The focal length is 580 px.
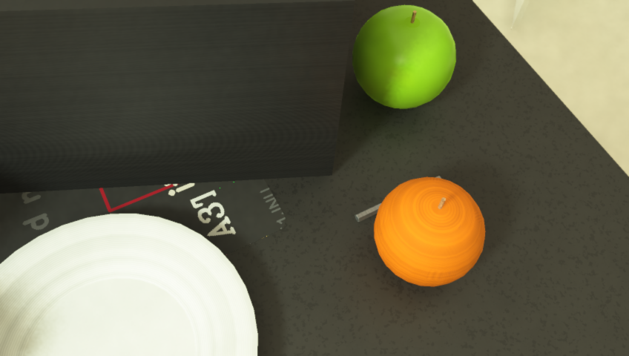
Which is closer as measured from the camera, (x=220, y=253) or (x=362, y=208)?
(x=220, y=253)

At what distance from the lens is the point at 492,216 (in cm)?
42.6

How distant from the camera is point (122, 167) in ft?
1.327

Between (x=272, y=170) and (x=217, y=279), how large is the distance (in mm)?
93

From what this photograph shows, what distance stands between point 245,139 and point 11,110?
0.464ft

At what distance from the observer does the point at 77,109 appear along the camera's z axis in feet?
1.137

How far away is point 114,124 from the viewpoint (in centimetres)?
36.2

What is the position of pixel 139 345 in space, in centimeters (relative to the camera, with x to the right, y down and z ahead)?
(-11.0, 10.5, 36.3)

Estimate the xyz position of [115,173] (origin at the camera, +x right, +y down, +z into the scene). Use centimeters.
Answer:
(-14.1, -0.3, 41.0)

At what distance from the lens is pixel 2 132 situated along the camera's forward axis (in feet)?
1.177

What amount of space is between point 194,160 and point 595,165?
12.15 inches

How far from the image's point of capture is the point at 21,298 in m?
0.368

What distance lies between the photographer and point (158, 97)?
34.4cm

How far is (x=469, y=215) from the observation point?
35.5 cm

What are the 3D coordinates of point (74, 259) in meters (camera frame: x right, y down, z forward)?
(-0.159, 0.054, 0.382)

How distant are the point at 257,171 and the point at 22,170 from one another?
160mm

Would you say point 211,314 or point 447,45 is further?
point 447,45

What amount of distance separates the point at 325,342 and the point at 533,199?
0.630 ft

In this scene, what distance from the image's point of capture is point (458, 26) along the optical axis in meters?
0.527

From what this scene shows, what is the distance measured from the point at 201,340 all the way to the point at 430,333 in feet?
0.486

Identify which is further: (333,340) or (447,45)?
(447,45)
